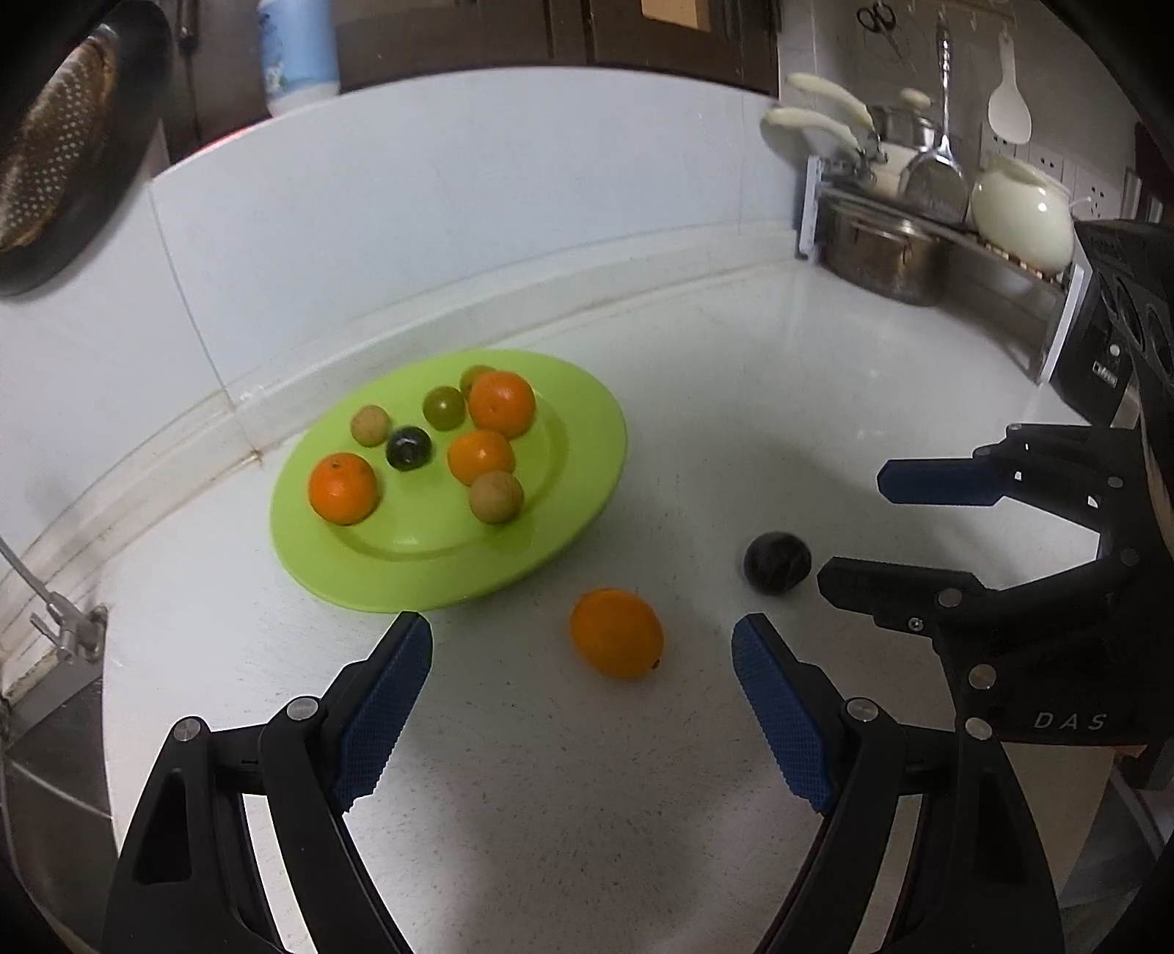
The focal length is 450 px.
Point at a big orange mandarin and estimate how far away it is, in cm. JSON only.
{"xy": [617, 634], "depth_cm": 15.6}
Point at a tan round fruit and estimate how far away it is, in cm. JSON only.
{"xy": [495, 494], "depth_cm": 21.0}
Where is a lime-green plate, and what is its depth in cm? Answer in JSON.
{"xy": [422, 551], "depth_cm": 21.3}
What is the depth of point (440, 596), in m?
0.18
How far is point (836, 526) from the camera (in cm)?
21.2
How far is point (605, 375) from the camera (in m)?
0.32
